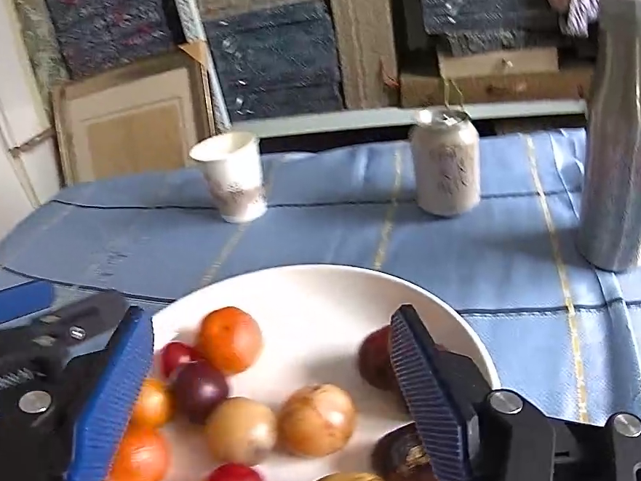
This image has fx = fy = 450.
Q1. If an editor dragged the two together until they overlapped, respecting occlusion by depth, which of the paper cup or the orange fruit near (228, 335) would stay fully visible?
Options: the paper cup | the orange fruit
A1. the orange fruit

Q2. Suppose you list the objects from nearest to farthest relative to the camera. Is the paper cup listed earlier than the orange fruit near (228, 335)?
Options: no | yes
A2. no

